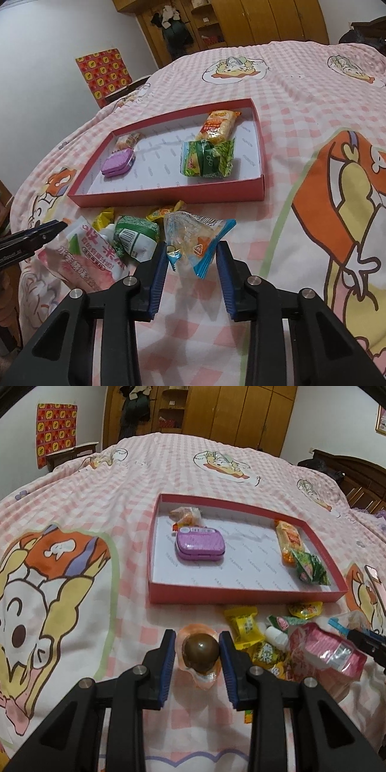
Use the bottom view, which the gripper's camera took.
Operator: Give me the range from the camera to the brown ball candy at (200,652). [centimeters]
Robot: 11 cm.
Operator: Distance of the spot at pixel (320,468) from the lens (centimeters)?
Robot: 101 cm.
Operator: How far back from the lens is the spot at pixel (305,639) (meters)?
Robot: 0.11 m.
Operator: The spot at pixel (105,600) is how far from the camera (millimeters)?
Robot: 151 mm.
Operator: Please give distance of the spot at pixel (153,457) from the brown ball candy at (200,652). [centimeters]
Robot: 69 cm.
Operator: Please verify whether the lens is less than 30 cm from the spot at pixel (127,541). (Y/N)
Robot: Y.
